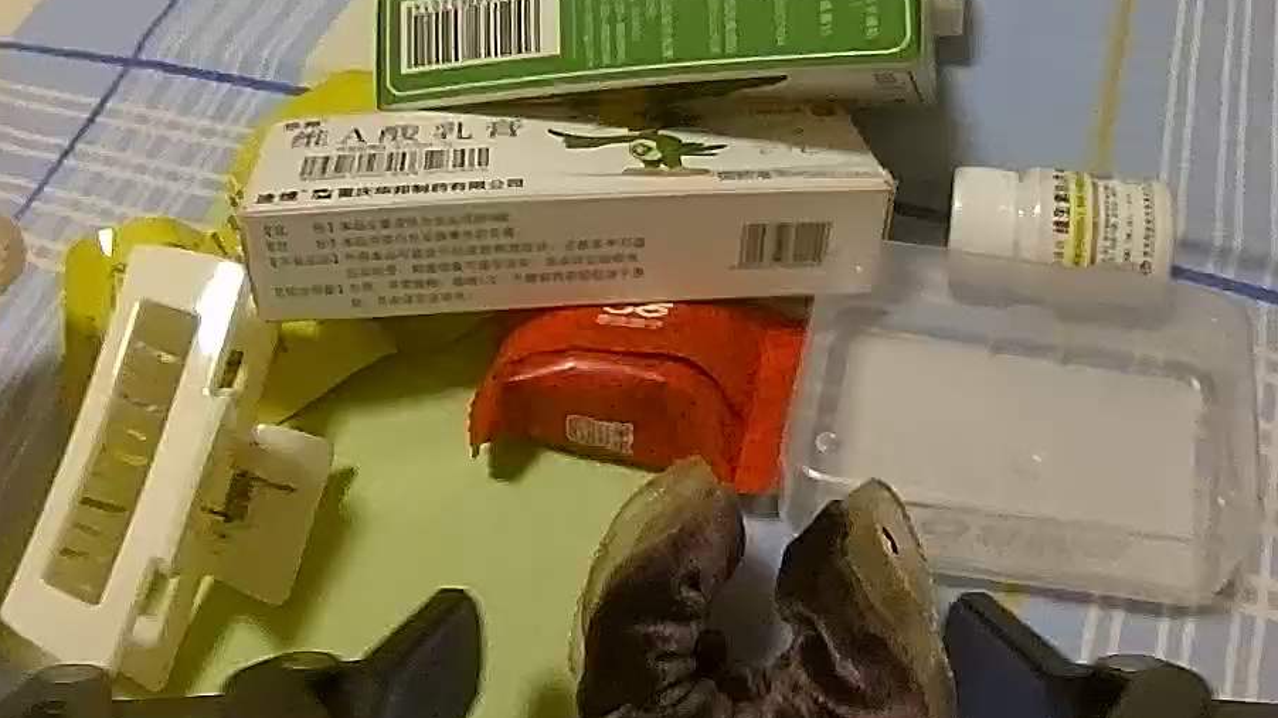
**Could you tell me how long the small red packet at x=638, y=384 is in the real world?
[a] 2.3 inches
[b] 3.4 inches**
[a] 2.3 inches

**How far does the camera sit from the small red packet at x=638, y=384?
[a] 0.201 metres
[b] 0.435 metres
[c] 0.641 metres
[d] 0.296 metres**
[a] 0.201 metres

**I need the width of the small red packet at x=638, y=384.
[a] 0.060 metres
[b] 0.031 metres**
[b] 0.031 metres

